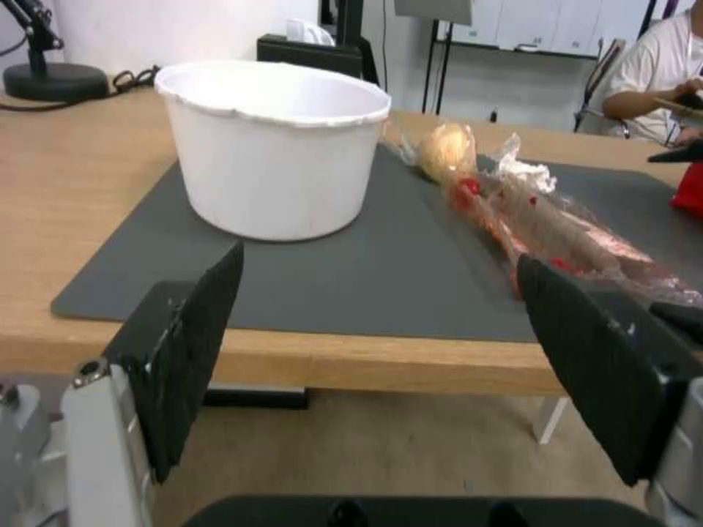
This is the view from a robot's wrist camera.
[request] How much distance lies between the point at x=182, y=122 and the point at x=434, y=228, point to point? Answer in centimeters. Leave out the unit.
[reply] 27.0
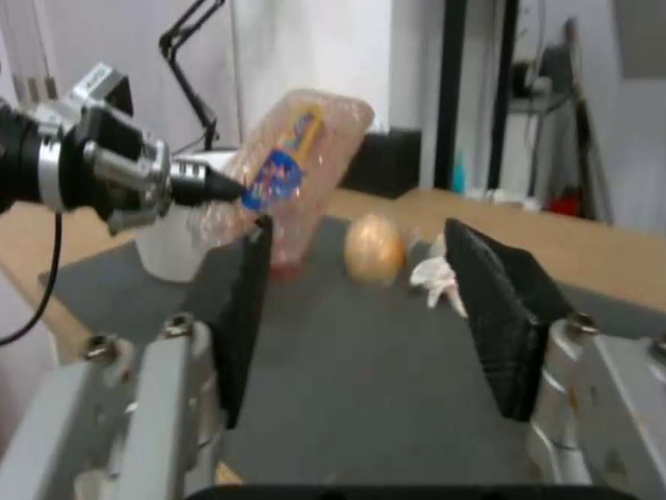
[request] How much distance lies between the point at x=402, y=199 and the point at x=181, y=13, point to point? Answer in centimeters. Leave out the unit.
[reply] 78.9
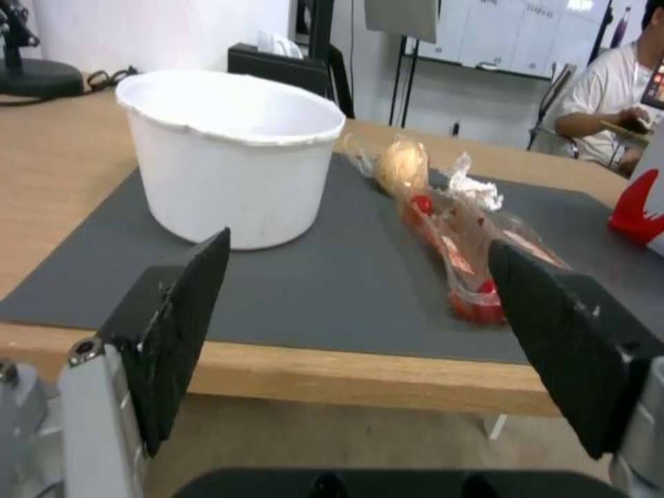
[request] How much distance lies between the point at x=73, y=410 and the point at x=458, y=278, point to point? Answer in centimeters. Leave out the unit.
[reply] 30.7
